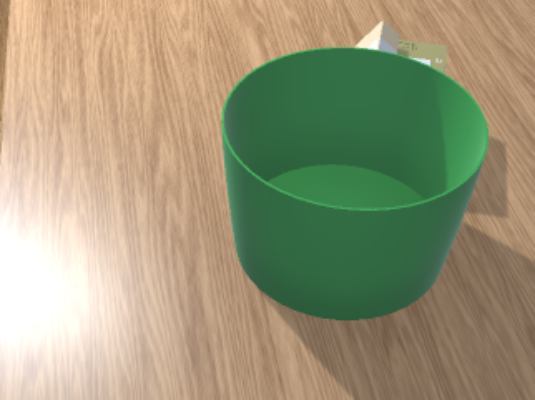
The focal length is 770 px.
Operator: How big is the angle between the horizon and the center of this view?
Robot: 42°
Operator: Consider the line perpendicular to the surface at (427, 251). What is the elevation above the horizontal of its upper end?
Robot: 4°
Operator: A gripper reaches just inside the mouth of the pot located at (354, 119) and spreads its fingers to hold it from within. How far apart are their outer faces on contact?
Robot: 13 cm
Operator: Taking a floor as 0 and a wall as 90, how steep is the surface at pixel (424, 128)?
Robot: 86°
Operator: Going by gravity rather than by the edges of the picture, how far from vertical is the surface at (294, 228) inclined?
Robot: 3°
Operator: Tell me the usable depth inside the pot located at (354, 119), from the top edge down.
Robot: 8 cm
